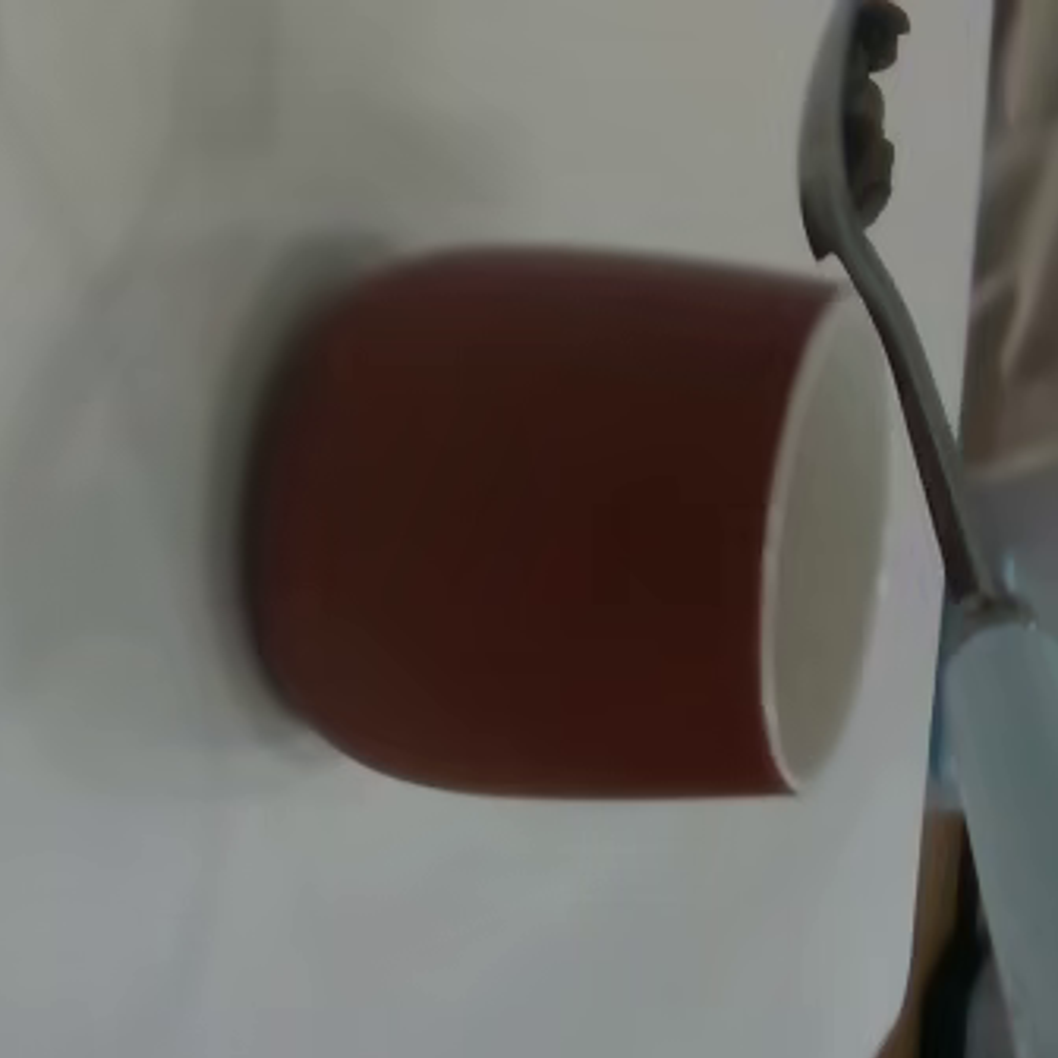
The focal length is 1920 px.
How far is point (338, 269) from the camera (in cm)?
34.1
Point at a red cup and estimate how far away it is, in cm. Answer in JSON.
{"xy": [571, 502], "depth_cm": 28.8}
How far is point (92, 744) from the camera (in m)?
0.292
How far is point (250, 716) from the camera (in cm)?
33.3
